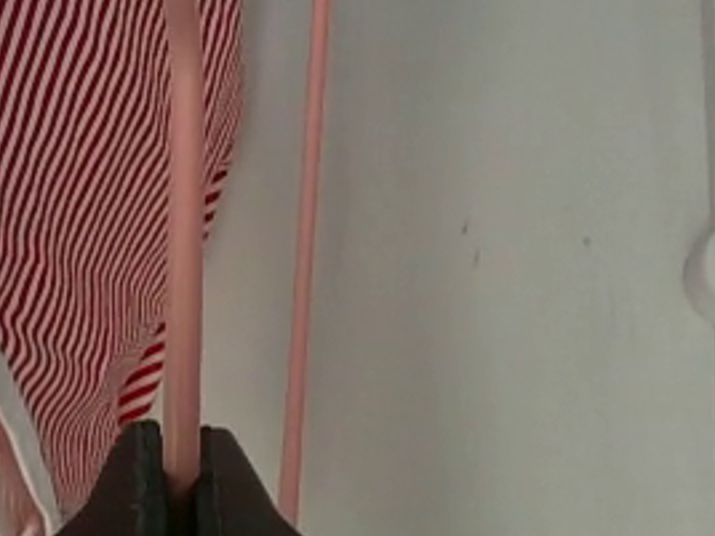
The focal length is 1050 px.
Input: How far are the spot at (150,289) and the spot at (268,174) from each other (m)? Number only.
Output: 0.158
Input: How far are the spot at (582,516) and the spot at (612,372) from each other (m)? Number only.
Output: 0.079
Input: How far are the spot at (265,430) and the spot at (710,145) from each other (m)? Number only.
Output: 0.299
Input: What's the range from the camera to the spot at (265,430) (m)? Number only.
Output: 0.567
